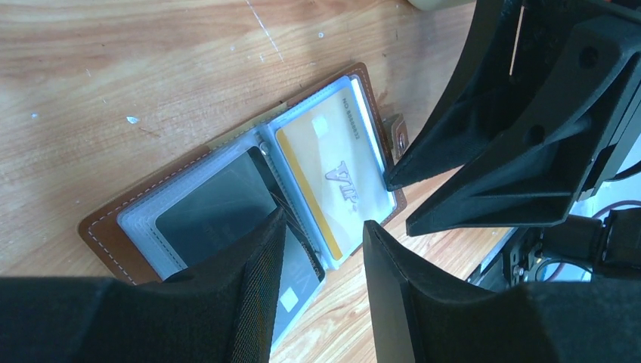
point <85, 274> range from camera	12.3 centimetres
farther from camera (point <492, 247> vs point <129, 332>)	Point <492, 247>
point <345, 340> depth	22.5 centimetres
